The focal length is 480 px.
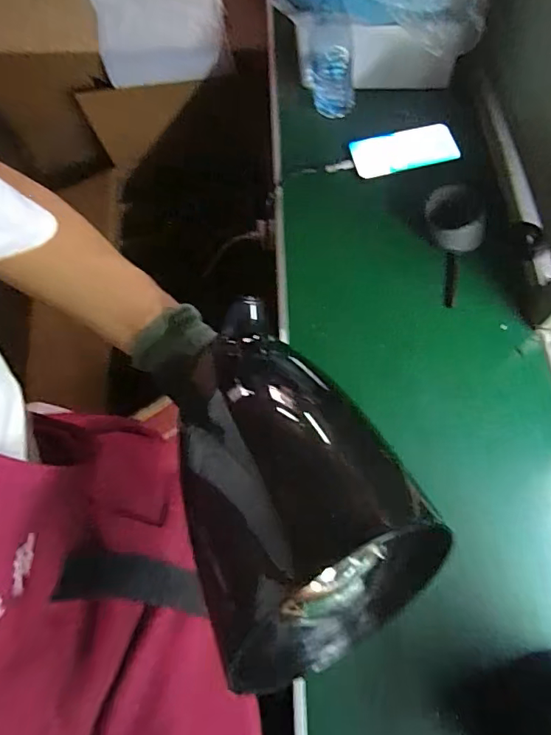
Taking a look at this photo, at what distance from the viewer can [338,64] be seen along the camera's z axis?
2.009 feet

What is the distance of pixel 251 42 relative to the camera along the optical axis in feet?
3.146

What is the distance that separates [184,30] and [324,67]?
567 mm

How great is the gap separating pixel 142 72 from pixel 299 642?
1.140 metres

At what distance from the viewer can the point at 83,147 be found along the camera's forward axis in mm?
1220

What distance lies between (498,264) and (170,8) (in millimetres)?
950

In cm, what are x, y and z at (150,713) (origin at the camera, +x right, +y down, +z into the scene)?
(-8.9, 25.7, 44.6)

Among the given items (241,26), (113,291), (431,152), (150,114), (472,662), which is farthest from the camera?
(150,114)

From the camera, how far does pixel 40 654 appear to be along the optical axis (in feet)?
1.369

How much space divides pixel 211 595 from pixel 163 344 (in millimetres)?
186

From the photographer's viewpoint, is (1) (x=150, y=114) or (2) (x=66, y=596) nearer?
(2) (x=66, y=596)

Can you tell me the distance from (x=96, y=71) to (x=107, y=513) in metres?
0.972

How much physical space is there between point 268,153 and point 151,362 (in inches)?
34.78

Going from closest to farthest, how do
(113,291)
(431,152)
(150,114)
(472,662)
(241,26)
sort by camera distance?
(113,291) → (472,662) → (431,152) → (241,26) → (150,114)

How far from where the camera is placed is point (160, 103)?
1.051 m

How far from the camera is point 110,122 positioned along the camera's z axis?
1094 millimetres

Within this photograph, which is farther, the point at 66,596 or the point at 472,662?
the point at 472,662

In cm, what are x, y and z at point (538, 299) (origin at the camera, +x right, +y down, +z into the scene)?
(34.0, -9.2, 56.9)

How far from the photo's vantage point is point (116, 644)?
45.9 centimetres

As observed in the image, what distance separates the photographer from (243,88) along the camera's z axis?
1.022 m

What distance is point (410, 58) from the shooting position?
0.647 m

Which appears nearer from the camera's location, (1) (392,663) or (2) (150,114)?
(1) (392,663)

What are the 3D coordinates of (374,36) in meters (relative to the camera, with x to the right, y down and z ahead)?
(0.145, -0.493, 0.618)
